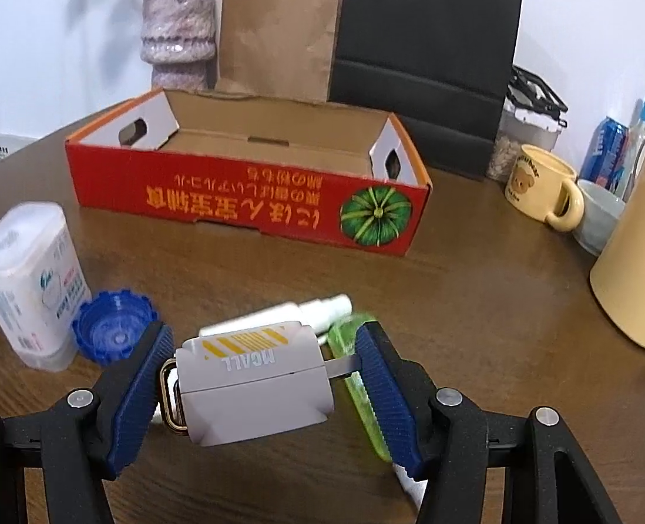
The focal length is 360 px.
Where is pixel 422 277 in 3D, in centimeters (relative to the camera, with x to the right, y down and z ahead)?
(8.4, 1.4, 29.5)

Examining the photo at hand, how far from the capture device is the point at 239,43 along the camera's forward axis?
49.5cm

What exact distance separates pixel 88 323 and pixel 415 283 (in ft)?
0.783

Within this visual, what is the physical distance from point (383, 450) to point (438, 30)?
1.561 ft

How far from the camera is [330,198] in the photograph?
0.278 m

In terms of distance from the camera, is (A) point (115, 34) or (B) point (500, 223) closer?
(B) point (500, 223)

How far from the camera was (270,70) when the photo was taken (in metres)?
0.501

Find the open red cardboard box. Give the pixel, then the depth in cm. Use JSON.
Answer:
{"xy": [247, 203], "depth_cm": 28.4}

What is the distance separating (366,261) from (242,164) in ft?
0.418

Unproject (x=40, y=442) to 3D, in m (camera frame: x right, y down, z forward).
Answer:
(-0.059, 0.042, 0.054)

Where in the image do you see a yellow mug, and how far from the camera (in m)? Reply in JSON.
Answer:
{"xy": [541, 188], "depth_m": 0.405}

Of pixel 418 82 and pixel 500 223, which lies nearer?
pixel 500 223

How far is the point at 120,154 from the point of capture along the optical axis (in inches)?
10.02

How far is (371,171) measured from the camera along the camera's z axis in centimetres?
44.7

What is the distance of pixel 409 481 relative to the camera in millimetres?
151

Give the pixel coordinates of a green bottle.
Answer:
(354,382)

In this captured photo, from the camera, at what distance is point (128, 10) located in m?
0.517

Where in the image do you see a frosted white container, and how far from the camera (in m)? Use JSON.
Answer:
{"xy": [33, 279], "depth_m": 0.131}

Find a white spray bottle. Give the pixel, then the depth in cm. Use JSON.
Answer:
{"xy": [318, 306], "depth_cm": 21.9}

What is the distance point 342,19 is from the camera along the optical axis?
1.342 ft

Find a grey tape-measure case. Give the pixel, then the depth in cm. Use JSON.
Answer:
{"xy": [253, 382], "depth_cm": 9.2}

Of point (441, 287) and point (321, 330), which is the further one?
point (441, 287)

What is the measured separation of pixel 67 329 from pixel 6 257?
5.8 centimetres
